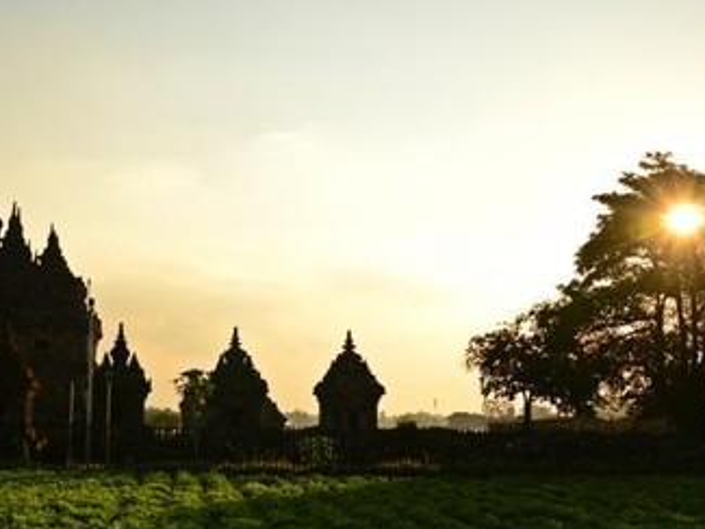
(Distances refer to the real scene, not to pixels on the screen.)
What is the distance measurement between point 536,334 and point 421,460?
794 inches

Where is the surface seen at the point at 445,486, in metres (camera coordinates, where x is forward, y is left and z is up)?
(33.25, -2.82, -6.80)

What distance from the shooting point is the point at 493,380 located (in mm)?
62916

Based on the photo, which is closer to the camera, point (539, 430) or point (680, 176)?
point (539, 430)

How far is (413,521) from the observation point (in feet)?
77.7

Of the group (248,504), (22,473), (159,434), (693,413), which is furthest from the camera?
(693,413)

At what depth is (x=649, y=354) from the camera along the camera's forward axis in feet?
177

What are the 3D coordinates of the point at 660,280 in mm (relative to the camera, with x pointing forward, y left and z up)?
(52401, -14394, -776)

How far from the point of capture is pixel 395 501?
91.7ft

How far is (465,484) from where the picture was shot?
34399mm

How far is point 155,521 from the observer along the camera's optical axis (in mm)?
22147

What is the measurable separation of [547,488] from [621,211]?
24.8m

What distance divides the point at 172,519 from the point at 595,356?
35.2 m

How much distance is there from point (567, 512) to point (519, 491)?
21.0ft

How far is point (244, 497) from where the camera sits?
1101 inches

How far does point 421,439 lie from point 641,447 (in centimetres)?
840

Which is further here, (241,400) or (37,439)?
(241,400)

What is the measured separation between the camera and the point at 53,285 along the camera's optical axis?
203 feet

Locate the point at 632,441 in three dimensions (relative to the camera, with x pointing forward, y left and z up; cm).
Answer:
(4274, -1071, -683)

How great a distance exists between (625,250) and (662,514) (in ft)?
96.9

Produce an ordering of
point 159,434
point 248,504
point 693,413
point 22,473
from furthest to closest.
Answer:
1. point 693,413
2. point 159,434
3. point 22,473
4. point 248,504

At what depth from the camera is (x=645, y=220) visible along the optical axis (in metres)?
54.2

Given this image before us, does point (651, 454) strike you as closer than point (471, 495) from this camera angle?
No
